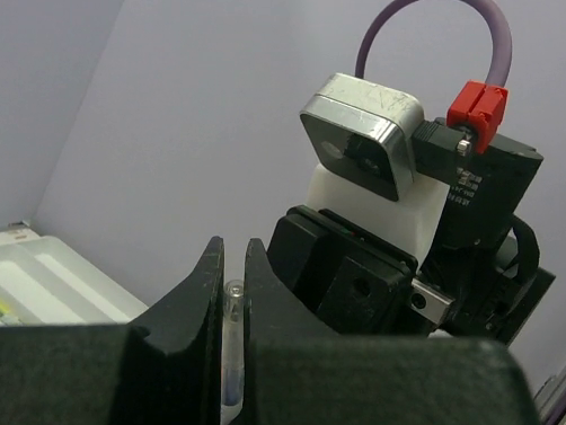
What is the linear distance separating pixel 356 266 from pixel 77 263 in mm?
822

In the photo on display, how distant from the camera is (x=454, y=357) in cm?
3.4

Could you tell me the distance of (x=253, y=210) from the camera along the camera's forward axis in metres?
0.844

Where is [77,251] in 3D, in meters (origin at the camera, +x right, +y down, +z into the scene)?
(-0.458, 0.088, 0.955)

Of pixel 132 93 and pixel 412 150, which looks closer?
pixel 412 150

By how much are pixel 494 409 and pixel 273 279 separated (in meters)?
0.078

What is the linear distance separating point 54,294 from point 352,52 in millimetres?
680

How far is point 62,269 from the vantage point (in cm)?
84.4

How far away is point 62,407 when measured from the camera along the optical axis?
3.1 cm

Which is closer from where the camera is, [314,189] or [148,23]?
[314,189]

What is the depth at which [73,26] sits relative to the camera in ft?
2.595

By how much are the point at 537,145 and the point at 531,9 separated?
21.4 cm

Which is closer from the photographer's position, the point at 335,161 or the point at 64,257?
the point at 335,161

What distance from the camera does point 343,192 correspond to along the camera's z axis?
188 mm

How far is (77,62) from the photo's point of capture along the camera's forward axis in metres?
0.844

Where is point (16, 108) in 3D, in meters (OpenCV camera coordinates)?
(-0.492, -0.191, 0.774)

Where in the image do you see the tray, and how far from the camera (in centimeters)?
[50,269], 76.7 centimeters

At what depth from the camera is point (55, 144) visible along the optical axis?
913mm
